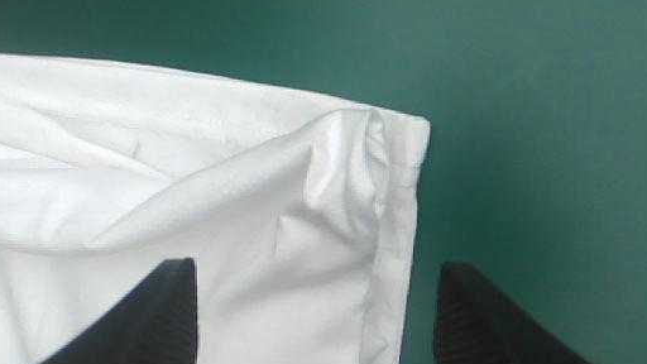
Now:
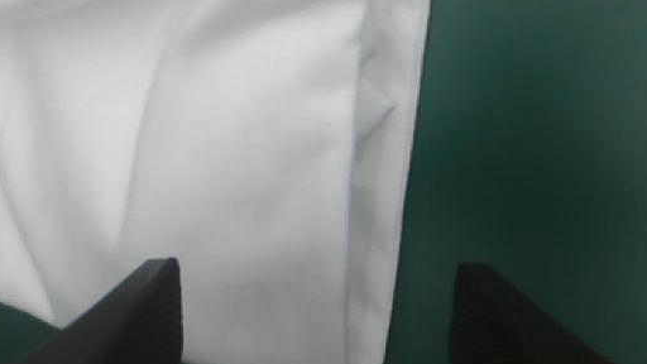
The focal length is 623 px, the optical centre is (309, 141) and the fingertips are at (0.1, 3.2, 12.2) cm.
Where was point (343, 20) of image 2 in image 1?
[351, 293]
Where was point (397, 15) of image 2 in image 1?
[386, 263]
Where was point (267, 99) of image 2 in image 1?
[290, 350]
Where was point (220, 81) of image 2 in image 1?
[249, 336]
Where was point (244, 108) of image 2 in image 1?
[272, 355]
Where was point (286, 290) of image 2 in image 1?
out of view
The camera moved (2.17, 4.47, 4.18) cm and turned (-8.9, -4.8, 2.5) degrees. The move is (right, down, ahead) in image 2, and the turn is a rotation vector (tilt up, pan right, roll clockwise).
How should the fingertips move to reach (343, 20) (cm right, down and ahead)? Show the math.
Match in image 1: (351, 293)
Lens distortion: small
Corrected for the turn = (351, 293) rotated by (8.9, 4.8, -2.5) degrees = (407, 191)
Shift in y = 191 - 20 = 171 px
Pixels from centre = 191 - 141 = 50 px
Depth = (focal length * move down - pixels from centre * move ahead) / shift = (623 * 4.47 - 50 * 4.18) / 171 = (2784.81 - 209) / 171 = 2575.81 / 171 = 15.1 cm
Right of the camera = (x - centre x) * depth / focal length = (343 - 309) * 15.1 / 623 = 0.8 cm
Down from the camera = (y - centre y) * depth / focal length = (20 - 141) * 15.1 / 623 = -2.9 cm
Offset = (right, down, depth) - fingertips = (0.8, -2.9, 15.1) - (0.1, 3.2, 12.2) = (0.7, -6.1, 2.9) cm
If I closed now, would that point be between the fingertips? no
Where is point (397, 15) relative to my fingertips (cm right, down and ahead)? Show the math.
Match in image 1: (386, 263)
Lens distortion: small
Corrected for the turn = (386, 263) rotated by (8.9, 4.8, -2.5) degrees = (441, 161)
Shift in y = 161 - 15 = 146 px
Pixels from centre = 161 - 141 = 20 px
Depth = (focal length * move down - pixels from centre * move ahead) / shift = (623 * 4.47 - 20 * 4.18) / 146 = (2784.81 - 83.6) / 146 = 2701.21 / 146 = 18.5 cm
Right of the camera = (x - centre x) * depth / focal length = (397 - 309) * 18.5 / 623 = 2.6 cm
Down from the camera = (y - centre y) * depth / focal length = (15 - 141) * 18.5 / 623 = -3.7 cm
Offset = (right, down, depth) - fingertips = (2.6, -3.7, 18.5) - (0.1, 3.2, 12.2) = (2.5, -6.9, 6.3) cm
If I closed now, would that point be between the fingertips? no
